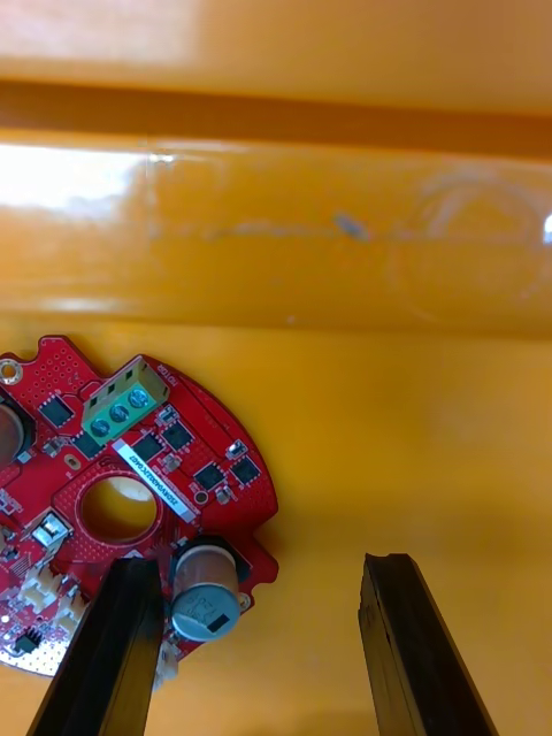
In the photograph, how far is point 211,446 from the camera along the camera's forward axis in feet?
0.372

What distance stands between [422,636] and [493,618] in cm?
7.8

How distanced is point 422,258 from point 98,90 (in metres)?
0.078

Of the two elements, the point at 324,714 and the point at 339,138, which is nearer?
the point at 339,138

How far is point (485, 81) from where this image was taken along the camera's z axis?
0.298ft

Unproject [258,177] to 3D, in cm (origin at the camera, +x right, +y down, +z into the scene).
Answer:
(-0.1, -3.9, 9.7)

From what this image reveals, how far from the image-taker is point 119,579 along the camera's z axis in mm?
94

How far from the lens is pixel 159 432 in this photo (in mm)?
111

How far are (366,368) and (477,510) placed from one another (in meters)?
0.053

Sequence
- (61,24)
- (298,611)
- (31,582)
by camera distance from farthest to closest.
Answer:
(298,611)
(31,582)
(61,24)

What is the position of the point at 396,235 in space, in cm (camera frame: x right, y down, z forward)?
(2.9, -2.7, 10.1)

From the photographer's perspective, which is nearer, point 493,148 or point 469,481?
point 493,148

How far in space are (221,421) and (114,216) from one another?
0.175 feet

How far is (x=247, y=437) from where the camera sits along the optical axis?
11.4 cm

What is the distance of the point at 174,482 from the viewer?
114 mm

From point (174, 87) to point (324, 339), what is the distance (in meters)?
0.063

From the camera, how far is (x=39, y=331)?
4.17 inches

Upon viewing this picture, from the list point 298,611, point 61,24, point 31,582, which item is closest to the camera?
point 61,24

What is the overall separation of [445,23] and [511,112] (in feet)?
0.074

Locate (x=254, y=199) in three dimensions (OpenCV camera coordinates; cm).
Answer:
(-0.2, -3.4, 9.9)

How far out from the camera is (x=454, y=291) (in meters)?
0.105

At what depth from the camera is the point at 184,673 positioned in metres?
0.142

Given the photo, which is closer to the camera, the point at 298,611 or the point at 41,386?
the point at 41,386
